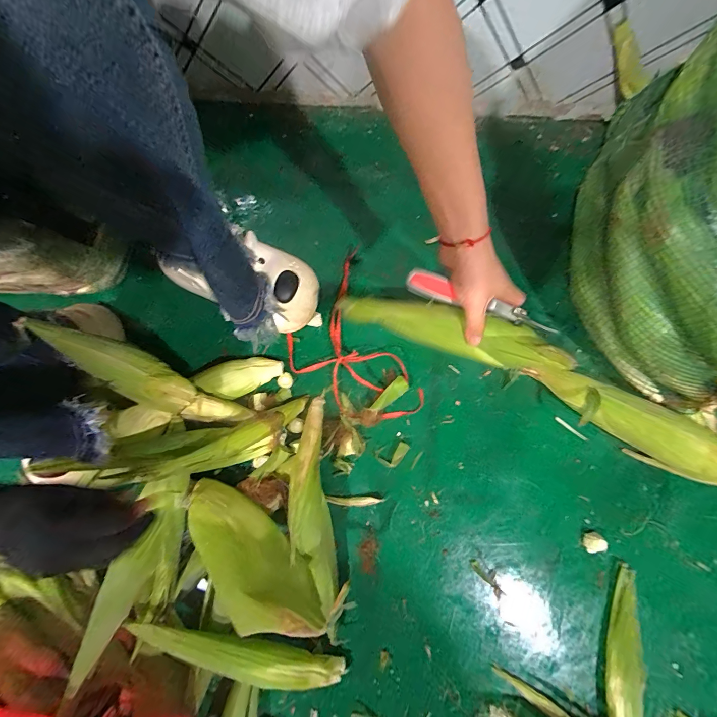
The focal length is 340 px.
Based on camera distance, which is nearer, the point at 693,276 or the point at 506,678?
the point at 693,276

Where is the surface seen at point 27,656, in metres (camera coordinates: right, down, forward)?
(-0.403, 0.362, 0.411)

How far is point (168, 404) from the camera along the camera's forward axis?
42.9cm

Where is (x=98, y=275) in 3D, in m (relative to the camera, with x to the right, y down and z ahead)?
(-0.393, -0.125, 0.513)

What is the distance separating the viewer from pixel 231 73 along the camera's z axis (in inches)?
22.25

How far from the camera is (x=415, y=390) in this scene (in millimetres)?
516

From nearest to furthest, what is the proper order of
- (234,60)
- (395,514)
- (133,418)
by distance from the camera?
(133,418) < (395,514) < (234,60)

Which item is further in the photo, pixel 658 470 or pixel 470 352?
pixel 658 470

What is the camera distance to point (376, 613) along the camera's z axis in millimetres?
461

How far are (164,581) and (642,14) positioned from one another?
0.96 m

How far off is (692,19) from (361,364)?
25.44 inches

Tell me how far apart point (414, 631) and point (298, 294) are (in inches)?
19.00

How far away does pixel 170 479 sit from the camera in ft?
1.43

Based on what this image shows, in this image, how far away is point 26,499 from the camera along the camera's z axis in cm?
30.2

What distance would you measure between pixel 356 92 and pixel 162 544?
73.3 centimetres

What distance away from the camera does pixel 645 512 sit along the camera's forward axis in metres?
0.48

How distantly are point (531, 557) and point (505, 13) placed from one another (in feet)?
2.46

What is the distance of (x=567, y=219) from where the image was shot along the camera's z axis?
570 millimetres

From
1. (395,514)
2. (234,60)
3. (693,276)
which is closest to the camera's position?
(693,276)

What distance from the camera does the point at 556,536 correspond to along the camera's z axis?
480 millimetres

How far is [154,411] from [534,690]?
0.61m

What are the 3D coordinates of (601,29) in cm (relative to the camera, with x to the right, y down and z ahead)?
(33.5, -45.4, 46.9)
